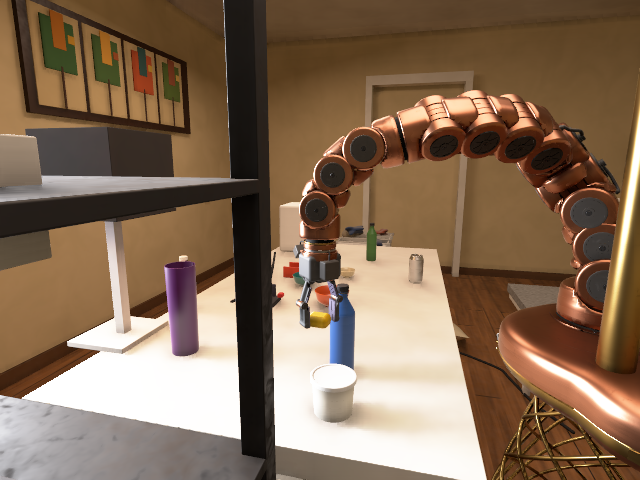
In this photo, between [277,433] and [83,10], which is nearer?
[277,433]

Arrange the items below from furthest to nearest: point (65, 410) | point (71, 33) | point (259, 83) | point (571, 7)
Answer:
point (571, 7) → point (71, 33) → point (65, 410) → point (259, 83)

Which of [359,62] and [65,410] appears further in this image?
[359,62]

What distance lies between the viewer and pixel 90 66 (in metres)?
2.627

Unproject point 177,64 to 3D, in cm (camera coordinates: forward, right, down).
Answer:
(355.5, -131.0, -161.3)

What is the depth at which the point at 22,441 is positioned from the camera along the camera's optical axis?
0.608 meters

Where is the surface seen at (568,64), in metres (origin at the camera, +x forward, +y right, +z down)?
(3.924, 2.521, -1.780)

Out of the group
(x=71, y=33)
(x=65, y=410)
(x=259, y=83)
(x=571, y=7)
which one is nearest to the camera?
(x=259, y=83)

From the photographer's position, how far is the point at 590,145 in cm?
400.8

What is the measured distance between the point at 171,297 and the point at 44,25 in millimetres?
2283

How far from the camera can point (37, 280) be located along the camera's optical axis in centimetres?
238.0

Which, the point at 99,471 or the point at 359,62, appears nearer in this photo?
the point at 99,471

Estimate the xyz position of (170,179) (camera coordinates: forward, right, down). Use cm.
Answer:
(47.4, -18.3, -7.4)

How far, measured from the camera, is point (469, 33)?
4.086 m

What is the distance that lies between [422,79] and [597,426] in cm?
414.7

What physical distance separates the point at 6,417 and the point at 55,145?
600mm

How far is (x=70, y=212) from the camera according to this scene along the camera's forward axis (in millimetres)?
227

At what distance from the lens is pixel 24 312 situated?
2310 millimetres

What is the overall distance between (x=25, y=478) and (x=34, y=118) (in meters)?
2.438

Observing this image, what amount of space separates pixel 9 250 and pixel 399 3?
392.7 cm

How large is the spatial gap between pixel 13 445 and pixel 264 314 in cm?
45.6

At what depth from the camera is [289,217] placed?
7.179ft

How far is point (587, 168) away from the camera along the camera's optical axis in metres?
0.728
